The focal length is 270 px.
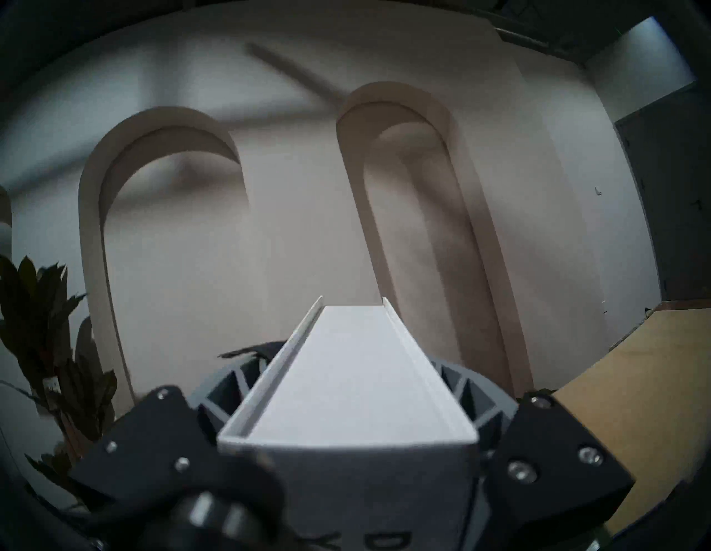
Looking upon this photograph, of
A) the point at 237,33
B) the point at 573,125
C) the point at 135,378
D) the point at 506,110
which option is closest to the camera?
the point at 135,378

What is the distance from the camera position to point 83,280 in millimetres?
986

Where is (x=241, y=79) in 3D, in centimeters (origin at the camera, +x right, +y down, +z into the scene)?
(-57.1, -102.3, 125.9)

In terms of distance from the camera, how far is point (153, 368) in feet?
3.911

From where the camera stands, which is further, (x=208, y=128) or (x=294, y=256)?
(x=208, y=128)

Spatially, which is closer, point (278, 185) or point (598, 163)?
point (278, 185)

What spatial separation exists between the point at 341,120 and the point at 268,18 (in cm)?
77.8

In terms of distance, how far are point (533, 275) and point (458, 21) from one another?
198.5cm

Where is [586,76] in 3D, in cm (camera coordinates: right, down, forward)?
(281.4, -239.7, 241.8)

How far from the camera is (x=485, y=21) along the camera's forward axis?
180.2cm

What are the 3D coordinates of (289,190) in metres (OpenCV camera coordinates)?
(-0.293, -0.405, 1.255)

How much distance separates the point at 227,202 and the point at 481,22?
2.449m

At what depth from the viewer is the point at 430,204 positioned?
64.47 inches

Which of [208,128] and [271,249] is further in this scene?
[208,128]

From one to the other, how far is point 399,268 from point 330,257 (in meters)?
0.469

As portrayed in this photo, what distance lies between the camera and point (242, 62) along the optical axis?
127.1 cm

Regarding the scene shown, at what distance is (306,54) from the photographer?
1.360 m

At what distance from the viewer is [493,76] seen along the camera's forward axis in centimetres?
168.6

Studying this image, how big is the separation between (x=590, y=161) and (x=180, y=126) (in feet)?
10.816

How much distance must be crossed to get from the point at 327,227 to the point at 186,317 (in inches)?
32.10

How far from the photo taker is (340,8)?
146.1 cm

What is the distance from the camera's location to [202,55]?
122.4 centimetres

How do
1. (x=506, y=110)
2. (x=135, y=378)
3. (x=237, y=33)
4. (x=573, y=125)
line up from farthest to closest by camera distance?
(x=573, y=125) → (x=506, y=110) → (x=237, y=33) → (x=135, y=378)
